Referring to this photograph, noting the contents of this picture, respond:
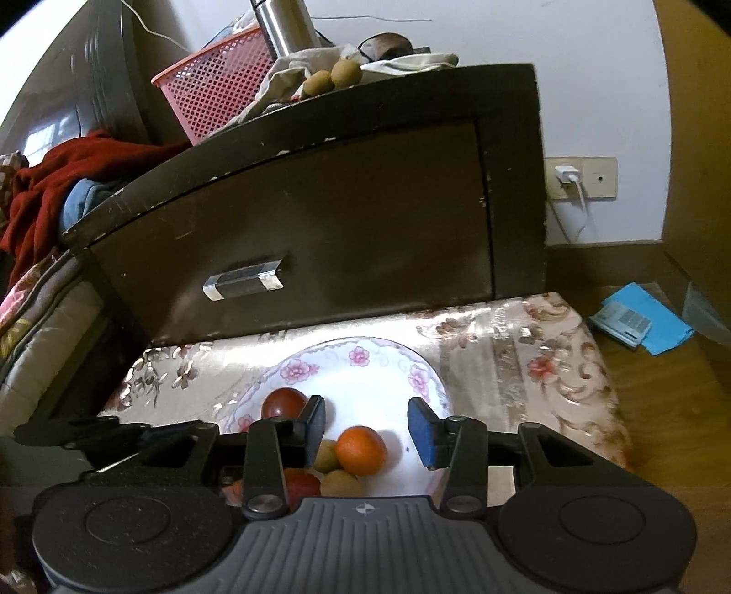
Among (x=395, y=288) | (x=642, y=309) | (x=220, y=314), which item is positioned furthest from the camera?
(x=642, y=309)

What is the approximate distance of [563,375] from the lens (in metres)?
0.220

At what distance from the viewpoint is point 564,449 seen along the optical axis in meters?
0.070

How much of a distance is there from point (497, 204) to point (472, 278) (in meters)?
0.069

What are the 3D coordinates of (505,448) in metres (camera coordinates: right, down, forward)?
(0.037, 0.034, 0.081)

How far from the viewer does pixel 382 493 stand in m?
0.197

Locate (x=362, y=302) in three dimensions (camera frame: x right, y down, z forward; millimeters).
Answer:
(-4, -18, 306)

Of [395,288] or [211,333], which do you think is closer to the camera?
[395,288]

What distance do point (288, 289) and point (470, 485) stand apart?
0.891 ft

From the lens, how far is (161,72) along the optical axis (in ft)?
1.053

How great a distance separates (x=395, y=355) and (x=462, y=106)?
0.184 metres

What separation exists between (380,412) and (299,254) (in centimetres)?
14.6

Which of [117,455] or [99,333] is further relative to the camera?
[99,333]

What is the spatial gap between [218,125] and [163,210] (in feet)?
0.756

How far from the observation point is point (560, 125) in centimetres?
46.0

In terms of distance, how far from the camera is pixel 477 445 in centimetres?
7.8

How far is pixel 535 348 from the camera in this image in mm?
246

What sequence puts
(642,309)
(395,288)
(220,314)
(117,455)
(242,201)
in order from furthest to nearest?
1. (642,309)
2. (220,314)
3. (395,288)
4. (242,201)
5. (117,455)

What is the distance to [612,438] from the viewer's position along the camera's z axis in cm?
17.0

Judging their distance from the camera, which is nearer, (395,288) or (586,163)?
(395,288)

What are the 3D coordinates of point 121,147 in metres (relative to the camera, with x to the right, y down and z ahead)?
(-0.401, -0.284, 0.385)

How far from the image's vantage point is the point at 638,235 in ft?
1.805

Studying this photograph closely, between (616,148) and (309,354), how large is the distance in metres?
0.663
